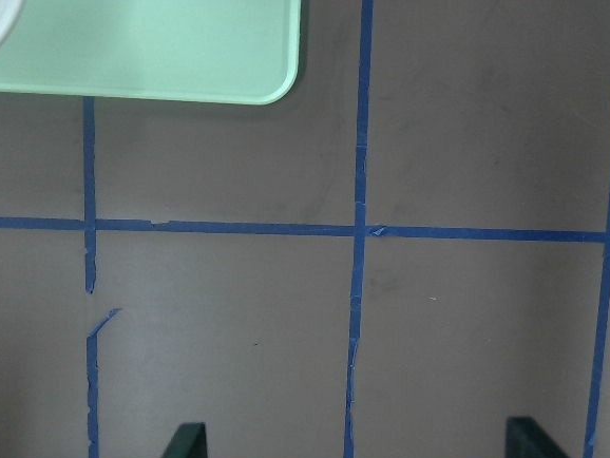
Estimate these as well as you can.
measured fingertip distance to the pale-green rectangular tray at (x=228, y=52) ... 36 centimeters
